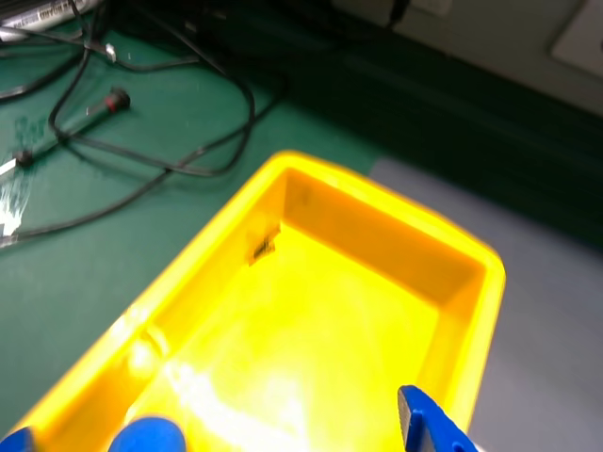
(1) farther from camera: point <539, 136> than point <217, 352>? Reply YES or NO.
Solution: YES
(2) distance point <325, 72> and point <462, 41>
Solution: about 12.8 cm
(3) Are the camera and point <350, 74> separated by more than 50 cm? Reply YES or NO.
Solution: NO
(4) Point <476, 104> from point <384, 106>, distance?
Solution: about 8.2 cm
